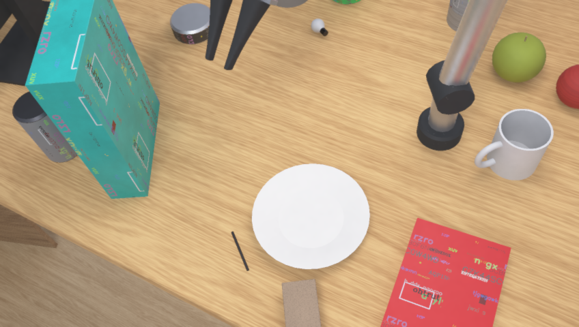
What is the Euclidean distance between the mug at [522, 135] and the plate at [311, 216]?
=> About 14.0 inches, straight-line.
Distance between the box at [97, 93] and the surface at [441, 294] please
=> Just about 20.8 inches.
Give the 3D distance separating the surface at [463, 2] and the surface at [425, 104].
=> That's roughly 7.7 inches.
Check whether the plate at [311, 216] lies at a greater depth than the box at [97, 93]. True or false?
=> True.
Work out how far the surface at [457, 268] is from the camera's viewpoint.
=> Approximately 29.8 inches.
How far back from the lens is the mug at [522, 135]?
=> Maybe 33.8 inches.
